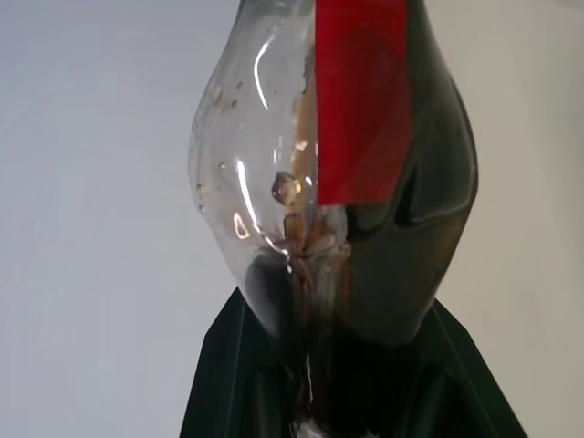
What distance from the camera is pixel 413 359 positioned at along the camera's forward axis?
0.223ft

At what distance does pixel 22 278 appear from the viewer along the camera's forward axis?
34.2cm

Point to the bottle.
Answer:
[365, 182]

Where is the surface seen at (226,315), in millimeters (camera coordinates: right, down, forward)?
(-13, 19, 72)

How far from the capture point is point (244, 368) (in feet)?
0.206

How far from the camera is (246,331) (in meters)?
0.068

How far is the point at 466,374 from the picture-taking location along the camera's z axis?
0.208 feet

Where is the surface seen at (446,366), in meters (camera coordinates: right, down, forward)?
(0.028, 0.027, 0.065)

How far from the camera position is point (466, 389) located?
62 millimetres

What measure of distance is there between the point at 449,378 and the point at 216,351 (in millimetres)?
42

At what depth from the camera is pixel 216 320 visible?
72mm

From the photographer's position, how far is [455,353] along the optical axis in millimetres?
67
